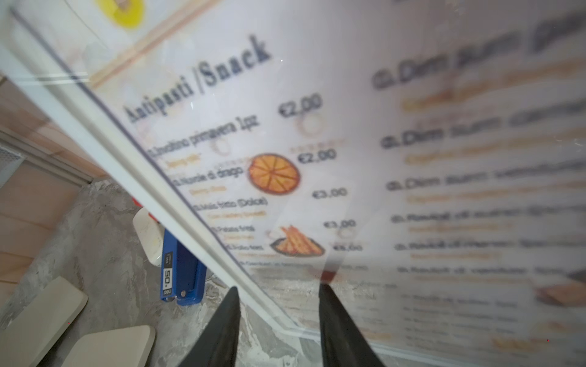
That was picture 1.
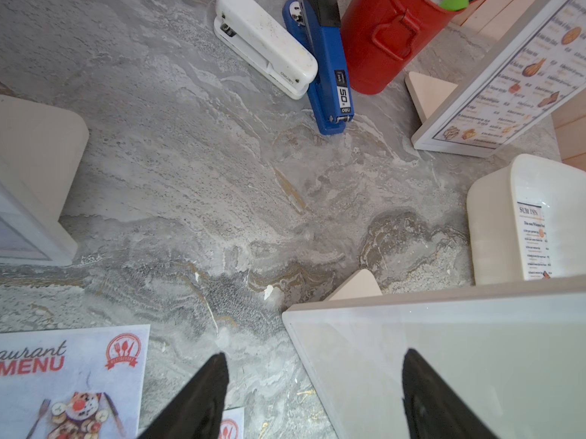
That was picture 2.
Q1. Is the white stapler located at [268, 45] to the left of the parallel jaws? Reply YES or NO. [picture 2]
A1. YES

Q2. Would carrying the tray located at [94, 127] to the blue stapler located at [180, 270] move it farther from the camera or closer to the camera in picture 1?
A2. farther

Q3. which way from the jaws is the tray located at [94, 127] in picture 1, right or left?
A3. left

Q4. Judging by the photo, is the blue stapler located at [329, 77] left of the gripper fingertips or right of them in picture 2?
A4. right

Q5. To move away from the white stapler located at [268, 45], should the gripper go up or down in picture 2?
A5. down

